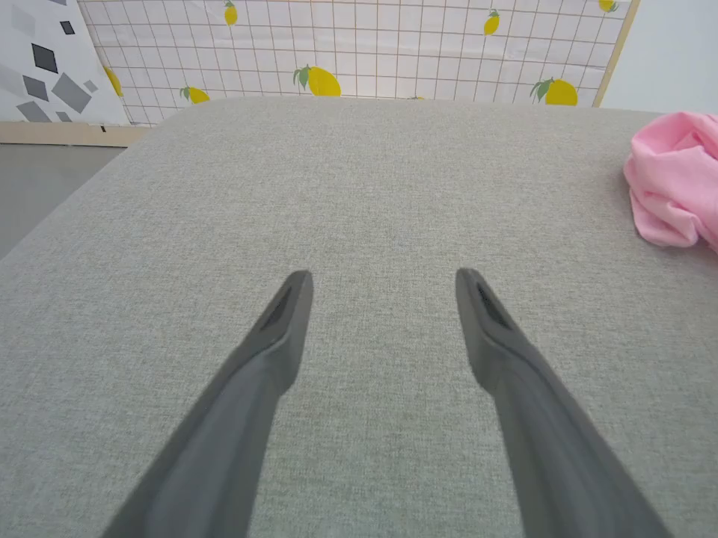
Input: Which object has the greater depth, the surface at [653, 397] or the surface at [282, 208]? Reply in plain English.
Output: Looks like the surface at [282, 208].
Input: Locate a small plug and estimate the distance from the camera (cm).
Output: This image doesn't seem to have a small plug in it.
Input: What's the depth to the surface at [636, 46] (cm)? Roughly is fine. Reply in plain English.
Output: It's about 90 cm away.
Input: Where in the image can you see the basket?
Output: I can't tell, because I don't see any basket.
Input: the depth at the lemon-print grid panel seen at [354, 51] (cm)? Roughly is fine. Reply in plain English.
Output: I'd estimate 85 cm.
